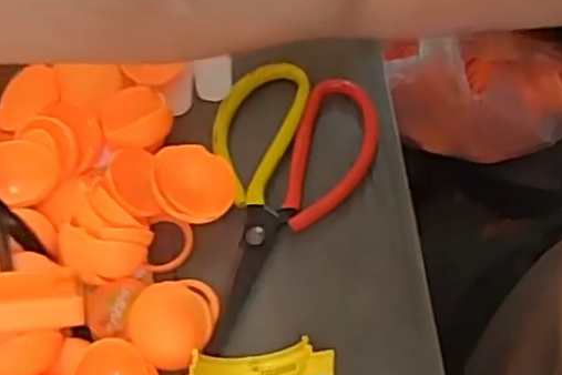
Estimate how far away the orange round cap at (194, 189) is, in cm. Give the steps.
Edge pixels: (151, 184), (237, 184)
Actual size ≈ 4.6 cm
Size in the image = 237 - 151 = 86 px
Focal length ≈ 760 px
Depth = focal length · actual size / size in the image = 760 · 4.6 / 86 = 40.7 cm
